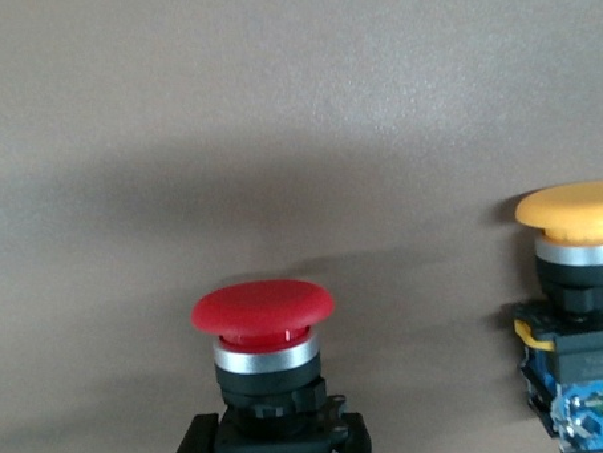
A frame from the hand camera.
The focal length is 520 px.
Which is the closer of the two, the point at (441, 178) or the red-capped button located at (263, 332)?
A. the point at (441, 178)
B. the red-capped button located at (263, 332)
B. the red-capped button located at (263, 332)
Distance of the point at (71, 104) from the lens?
A. 16.5 cm
B. 11.4 cm
A. 16.5 cm
So how far is the red-capped button located at (263, 332) from the point at (438, 83)?
A. 4.4 cm
B. 3.1 cm
C. 9.1 cm
D. 6.4 cm
C. 9.1 cm
Find the depth of the point at (438, 83).
A. 29.6 cm
B. 8.4 cm
C. 15.7 cm
D. 4.5 cm
C. 15.7 cm
